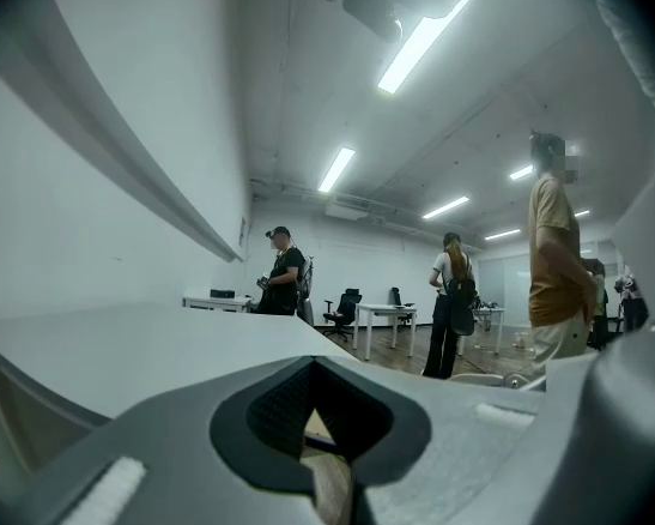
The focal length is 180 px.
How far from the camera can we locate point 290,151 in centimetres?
288.5

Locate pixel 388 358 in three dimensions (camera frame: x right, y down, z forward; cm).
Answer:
(85.8, 131.8, 227.4)

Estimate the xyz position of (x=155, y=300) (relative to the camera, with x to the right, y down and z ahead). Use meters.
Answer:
(-1.139, 0.248, 0.887)

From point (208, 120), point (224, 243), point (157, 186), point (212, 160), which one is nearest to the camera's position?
point (157, 186)

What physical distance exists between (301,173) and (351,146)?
1.193 metres

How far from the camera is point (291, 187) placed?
3.733 meters

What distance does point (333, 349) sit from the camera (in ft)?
1.844

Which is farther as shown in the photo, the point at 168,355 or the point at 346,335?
the point at 346,335

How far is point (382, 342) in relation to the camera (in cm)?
316.0

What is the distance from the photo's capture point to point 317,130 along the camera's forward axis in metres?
2.436

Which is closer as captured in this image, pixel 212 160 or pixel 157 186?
pixel 157 186

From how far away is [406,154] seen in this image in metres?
2.865

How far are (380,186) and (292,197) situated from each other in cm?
209.5

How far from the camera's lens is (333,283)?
4.301 m

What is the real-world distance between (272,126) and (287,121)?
246 millimetres

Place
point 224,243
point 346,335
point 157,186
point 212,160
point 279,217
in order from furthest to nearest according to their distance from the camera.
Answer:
1. point 279,217
2. point 346,335
3. point 224,243
4. point 212,160
5. point 157,186

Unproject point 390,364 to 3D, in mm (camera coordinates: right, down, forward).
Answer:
(822, 1287, 2067)

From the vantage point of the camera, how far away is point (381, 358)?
226.7cm

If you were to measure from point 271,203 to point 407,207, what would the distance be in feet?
12.209

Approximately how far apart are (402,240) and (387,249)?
26.94 inches

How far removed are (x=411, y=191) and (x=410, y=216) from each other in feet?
3.281

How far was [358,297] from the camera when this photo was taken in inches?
146.69

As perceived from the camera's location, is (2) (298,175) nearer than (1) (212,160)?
No
